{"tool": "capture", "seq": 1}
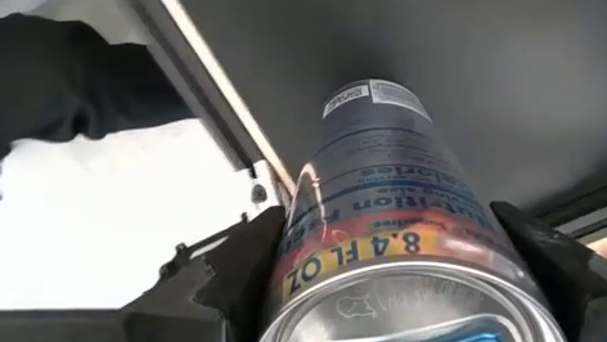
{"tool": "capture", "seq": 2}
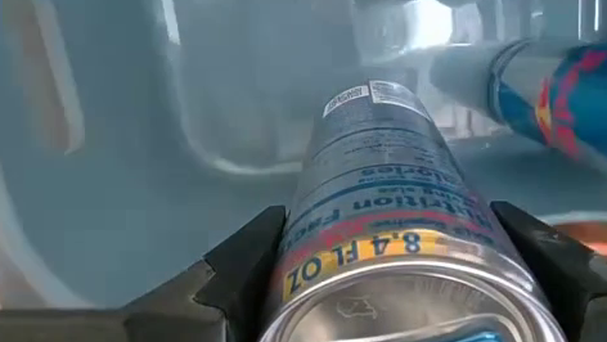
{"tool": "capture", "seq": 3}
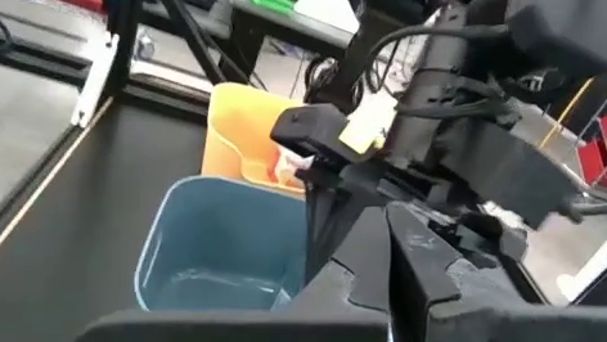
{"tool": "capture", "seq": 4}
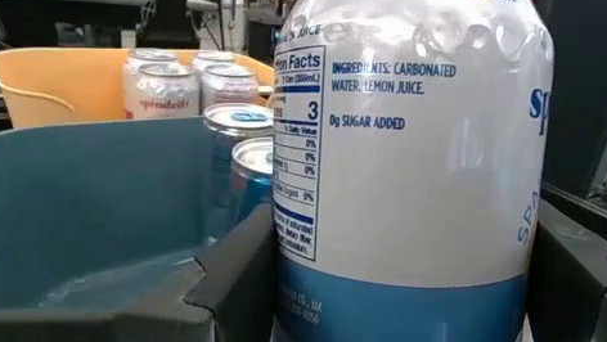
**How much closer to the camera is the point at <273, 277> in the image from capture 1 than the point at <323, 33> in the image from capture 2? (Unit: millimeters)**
149

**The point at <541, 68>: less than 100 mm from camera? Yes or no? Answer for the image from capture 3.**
No.

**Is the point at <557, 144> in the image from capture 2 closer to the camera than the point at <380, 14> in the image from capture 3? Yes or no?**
Yes.

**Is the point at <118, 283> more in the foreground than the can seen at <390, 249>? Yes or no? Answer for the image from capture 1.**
No.

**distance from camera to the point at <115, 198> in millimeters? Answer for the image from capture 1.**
1204

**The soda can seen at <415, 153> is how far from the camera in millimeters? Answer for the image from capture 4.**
70

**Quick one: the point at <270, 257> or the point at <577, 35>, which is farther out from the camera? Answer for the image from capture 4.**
point at <577, 35>

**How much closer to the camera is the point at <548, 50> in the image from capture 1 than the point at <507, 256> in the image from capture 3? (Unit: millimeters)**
54

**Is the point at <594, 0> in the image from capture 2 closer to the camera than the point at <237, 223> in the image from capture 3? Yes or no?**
Yes.

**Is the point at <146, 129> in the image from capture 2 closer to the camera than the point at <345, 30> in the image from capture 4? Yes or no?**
No.

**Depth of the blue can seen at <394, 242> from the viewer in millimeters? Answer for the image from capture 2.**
69

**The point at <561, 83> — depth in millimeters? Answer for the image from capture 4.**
1356

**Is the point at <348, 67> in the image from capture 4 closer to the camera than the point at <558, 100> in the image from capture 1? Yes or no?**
Yes.

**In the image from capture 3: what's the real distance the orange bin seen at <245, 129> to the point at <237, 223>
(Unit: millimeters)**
223

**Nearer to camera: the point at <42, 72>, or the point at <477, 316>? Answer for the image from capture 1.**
point at <477, 316>

